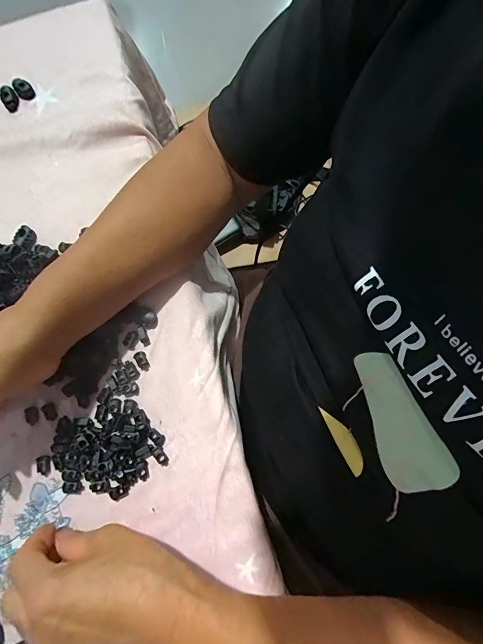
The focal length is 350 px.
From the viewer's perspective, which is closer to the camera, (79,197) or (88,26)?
(79,197)

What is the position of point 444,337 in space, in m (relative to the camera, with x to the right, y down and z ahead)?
(0.099, 0.008, 0.175)

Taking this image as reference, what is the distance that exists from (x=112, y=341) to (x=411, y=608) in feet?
1.001

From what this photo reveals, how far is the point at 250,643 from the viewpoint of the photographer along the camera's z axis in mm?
199

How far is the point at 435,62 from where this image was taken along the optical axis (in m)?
0.174

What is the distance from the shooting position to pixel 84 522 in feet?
0.961

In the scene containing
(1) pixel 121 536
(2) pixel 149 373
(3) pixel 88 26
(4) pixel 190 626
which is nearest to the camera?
(4) pixel 190 626

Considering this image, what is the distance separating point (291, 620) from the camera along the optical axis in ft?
0.711

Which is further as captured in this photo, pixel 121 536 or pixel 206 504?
pixel 206 504

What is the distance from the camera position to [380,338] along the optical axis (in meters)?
0.196

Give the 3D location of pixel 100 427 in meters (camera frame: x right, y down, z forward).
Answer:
(-0.124, 0.093, 0.306)

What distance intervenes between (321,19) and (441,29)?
78 mm

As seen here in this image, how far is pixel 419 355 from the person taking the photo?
182 mm

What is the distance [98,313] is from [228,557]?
224 millimetres

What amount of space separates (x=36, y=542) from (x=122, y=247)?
233 mm

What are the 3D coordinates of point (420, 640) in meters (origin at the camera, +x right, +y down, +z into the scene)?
(0.108, 0.192, 0.212)

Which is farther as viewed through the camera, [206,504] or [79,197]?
[79,197]

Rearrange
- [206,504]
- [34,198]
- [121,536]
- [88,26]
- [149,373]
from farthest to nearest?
[88,26] → [34,198] → [149,373] → [206,504] → [121,536]

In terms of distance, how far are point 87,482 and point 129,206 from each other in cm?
23.6

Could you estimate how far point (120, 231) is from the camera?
284mm

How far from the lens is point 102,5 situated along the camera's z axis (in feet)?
1.899

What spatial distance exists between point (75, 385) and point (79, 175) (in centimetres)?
21.9

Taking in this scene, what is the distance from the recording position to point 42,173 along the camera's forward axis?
14.52 inches
